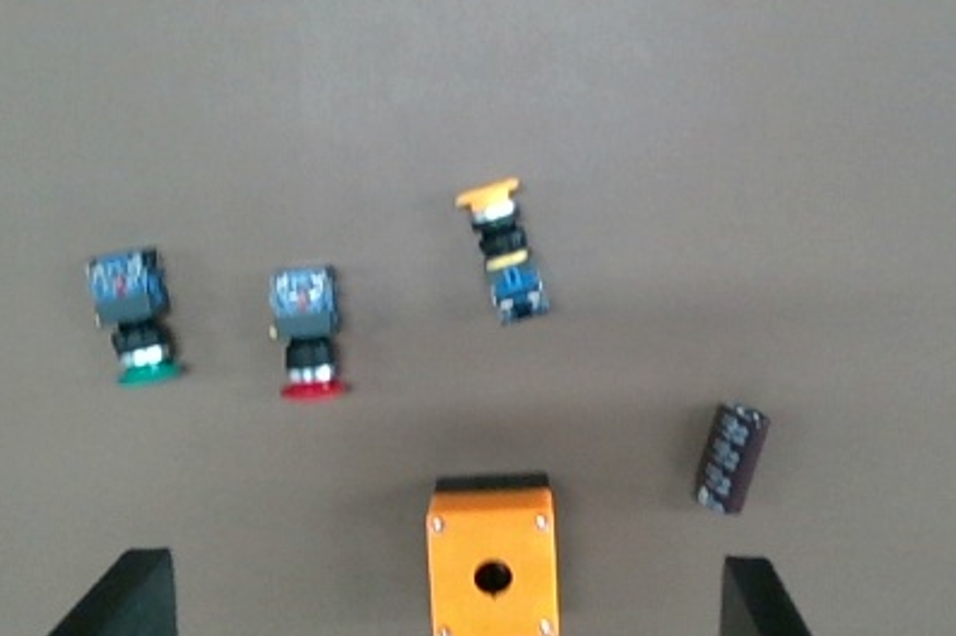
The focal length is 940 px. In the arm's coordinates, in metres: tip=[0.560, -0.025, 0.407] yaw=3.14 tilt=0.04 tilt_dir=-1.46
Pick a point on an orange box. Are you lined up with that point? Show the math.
Orange box: at (490, 523)
Spot straight below the gripper: (497, 296)
Gap right in the picture ≈ -0.006 m
Gap up in the picture ≈ -0.126 m
Picture right, in the arm's axes = (cos(yaw), sin(yaw)) = (cos(3.14), sin(3.14)) = (-1.000, 0.002)
Picture up, in the arm's axes = (-sin(yaw), cos(yaw)) = (-0.002, -1.000)
Move = gap right × picture right + gap up × picture up = -0.006 × (-1.000, 0.002) + (-0.126) × (-0.002, -1.000) = (0.006, 0.126) m
Goal = tip + move = (0.560, -0.025) + (0.006, 0.126) = (0.566, 0.101) m
Length of the move = √(0.006² + 0.126²) = 0.126 m
Lined up (within 0.02 m)? 0.126 ≥ 0.02, so no
